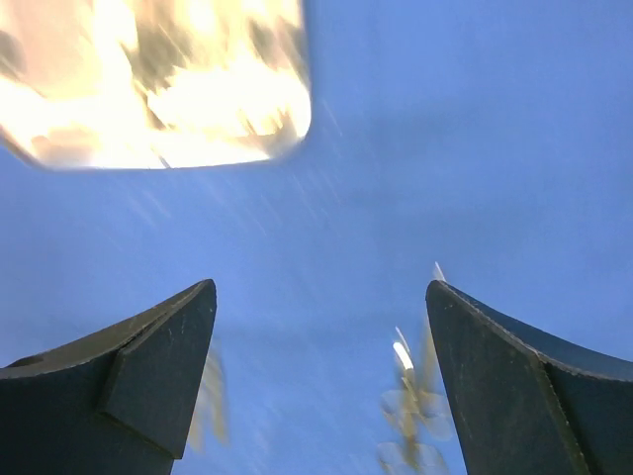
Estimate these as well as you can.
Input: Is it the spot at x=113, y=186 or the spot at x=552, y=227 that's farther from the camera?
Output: spot at x=113, y=186
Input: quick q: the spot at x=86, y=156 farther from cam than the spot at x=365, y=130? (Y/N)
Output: Y.
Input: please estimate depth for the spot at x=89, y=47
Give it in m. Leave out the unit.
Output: 0.28
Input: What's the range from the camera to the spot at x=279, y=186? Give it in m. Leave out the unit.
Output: 0.28
